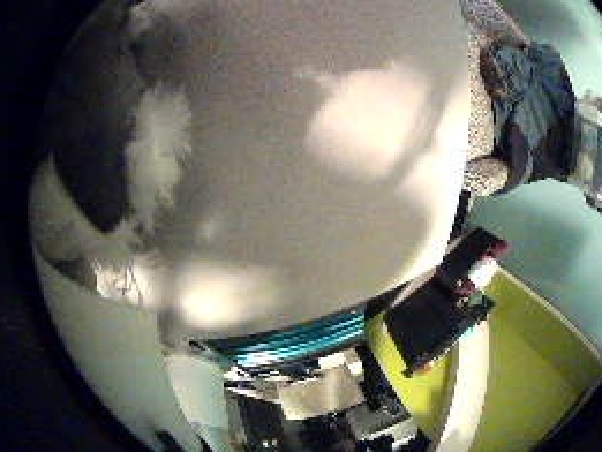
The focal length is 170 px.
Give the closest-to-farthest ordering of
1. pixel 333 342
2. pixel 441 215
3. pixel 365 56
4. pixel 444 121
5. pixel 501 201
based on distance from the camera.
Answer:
1. pixel 365 56
2. pixel 444 121
3. pixel 441 215
4. pixel 333 342
5. pixel 501 201

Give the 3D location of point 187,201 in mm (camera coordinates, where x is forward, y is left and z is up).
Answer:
(83, 59, 10)

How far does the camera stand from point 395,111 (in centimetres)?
7.2

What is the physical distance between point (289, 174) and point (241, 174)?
23 millimetres

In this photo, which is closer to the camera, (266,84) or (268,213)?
(266,84)

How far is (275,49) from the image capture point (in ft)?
0.174

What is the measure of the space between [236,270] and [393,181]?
0.370 ft

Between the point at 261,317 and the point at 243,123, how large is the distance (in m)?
0.135

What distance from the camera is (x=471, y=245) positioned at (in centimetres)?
58.1

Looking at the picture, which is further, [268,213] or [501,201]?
[501,201]

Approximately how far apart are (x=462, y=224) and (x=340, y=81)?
208.7 centimetres

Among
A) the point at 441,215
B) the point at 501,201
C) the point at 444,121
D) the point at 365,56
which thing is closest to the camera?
the point at 365,56

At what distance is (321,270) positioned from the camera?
0.120 metres

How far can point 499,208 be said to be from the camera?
946 millimetres

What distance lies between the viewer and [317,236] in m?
0.105

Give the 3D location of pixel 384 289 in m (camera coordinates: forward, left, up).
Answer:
(0.150, -0.076, -0.063)

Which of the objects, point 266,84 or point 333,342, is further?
point 333,342

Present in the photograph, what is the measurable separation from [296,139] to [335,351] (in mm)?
358

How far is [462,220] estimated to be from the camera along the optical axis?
4.279 feet

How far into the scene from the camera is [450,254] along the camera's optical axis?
628 millimetres

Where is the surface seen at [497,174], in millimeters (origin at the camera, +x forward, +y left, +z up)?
(334, -675, 156)

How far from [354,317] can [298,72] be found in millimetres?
291

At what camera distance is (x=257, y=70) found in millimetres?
58
